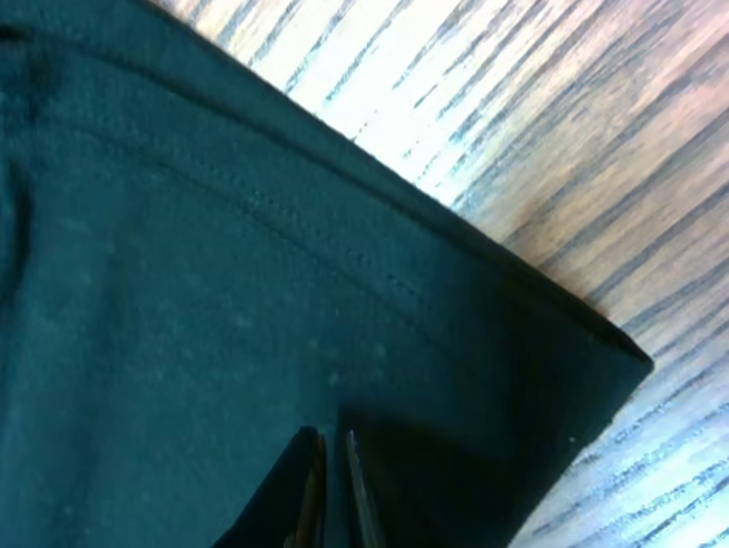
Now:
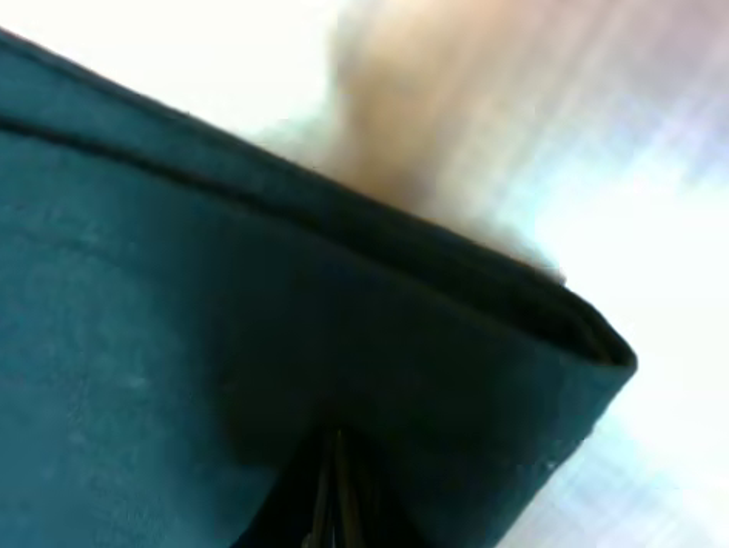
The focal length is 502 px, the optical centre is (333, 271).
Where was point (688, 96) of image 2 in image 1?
out of view
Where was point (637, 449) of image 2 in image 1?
out of view
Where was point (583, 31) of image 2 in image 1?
out of view
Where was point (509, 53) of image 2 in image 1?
out of view
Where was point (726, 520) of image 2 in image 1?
out of view
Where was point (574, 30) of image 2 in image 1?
out of view
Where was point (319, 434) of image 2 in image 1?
on the gripper
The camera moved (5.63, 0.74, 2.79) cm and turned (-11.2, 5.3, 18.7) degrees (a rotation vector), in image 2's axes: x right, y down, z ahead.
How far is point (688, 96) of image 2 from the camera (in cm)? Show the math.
Same point in image 1: out of view, so can't triangulate
Estimated depth ≈ 7.0 cm
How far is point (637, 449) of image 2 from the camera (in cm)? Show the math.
Same point in image 1: out of view, so can't triangulate
Estimated depth ≈ 9.0 cm
